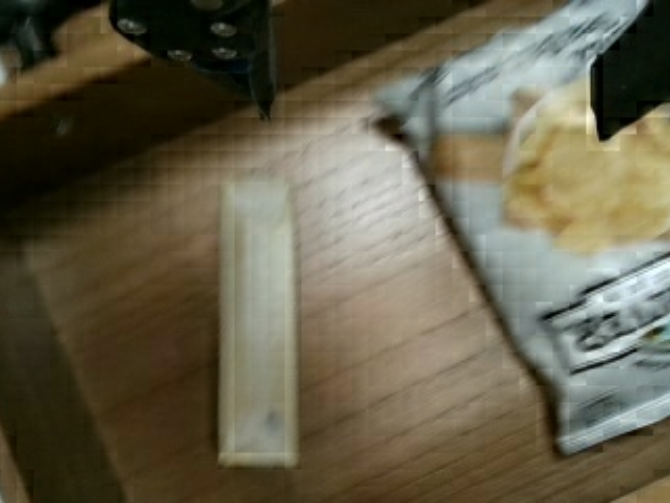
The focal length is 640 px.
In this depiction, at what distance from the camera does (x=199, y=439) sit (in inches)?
11.13

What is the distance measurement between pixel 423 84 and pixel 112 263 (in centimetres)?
16.2

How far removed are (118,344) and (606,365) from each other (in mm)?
209

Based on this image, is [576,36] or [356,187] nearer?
[576,36]

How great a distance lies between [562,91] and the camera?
0.881 ft

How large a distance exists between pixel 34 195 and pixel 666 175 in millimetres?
273

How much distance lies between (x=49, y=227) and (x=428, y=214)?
0.177 m

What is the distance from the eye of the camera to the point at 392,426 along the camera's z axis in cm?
28.5

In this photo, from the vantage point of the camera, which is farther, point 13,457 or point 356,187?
point 356,187

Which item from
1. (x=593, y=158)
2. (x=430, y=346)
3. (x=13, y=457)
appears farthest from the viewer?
(x=430, y=346)

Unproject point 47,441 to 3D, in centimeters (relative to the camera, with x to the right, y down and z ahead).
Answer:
(-10.5, 6.9, 23.2)

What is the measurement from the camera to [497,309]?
292 mm

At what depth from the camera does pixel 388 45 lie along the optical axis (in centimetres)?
31.8

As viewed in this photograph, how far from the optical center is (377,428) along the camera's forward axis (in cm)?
28.5

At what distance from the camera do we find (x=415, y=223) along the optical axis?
0.302 m

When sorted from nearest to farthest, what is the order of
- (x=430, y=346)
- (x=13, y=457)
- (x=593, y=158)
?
1. (x=13, y=457)
2. (x=593, y=158)
3. (x=430, y=346)

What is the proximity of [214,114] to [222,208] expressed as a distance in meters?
0.058

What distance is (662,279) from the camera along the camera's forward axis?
0.871ft

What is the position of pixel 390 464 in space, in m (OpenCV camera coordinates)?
(0.024, 0.092, 0.283)

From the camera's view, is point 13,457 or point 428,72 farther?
point 428,72

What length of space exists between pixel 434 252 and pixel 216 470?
5.40 inches

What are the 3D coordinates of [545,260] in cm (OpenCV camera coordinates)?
(8.7, 0.4, 27.4)

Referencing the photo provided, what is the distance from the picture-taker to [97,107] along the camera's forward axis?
246 millimetres
